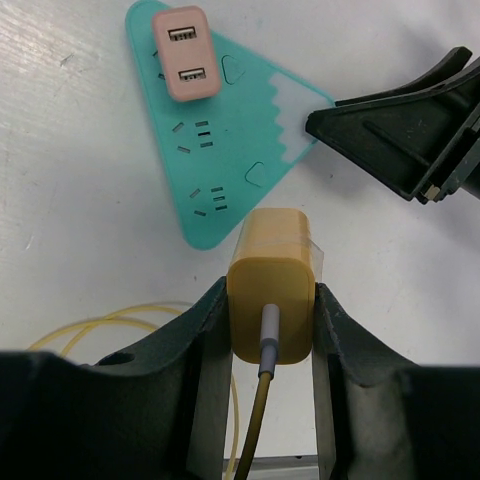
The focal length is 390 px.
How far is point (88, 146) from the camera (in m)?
0.243
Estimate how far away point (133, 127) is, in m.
0.253
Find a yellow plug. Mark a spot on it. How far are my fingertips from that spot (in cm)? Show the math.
Where the fingertips would meet: at (276, 289), depth ≈ 14.9 cm
Yellow plug: at (270, 269), depth ≈ 12.3 cm
Forward = object depth - fingertip depth = 12.3 - 14.9 = -2.6 cm
Right of the fingertips ≈ -0.1 cm
Down from the fingertips ≈ -0.9 cm
Distance = sqrt(forward^2 + right^2 + down^2) = sqrt((-2.6)^2 + (-0.1)^2 + (-0.9)^2) = 2.8 cm
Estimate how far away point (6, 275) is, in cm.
23.9
